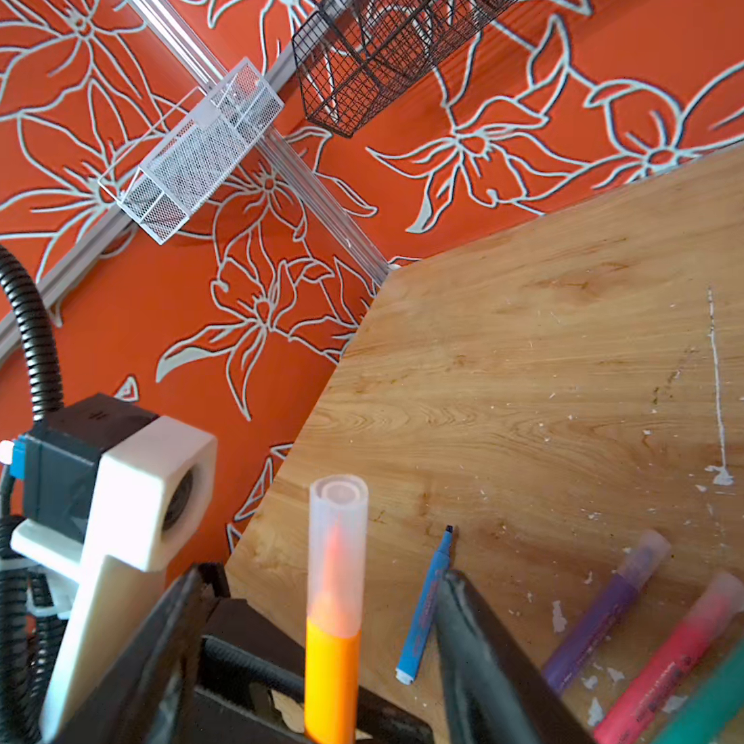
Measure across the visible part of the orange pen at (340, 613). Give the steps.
True size ≈ 1.4 cm
Edge pixels: (307, 612), (362, 614)
Size in the image = √((362 − 307)² + (614 − 612)²) = 55 px
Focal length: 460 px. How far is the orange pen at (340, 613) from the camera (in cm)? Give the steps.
Distance = focal length × true size ÷ size in the image = 460 × 1.4 ÷ 55 = 11.7 cm
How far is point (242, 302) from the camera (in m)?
0.797
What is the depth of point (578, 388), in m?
0.426
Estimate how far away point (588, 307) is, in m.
0.482
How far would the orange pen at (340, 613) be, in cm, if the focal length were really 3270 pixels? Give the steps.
Distance = focal length × true size ÷ size in the image = 3270 × 1.4 ÷ 55 = 83.2 cm
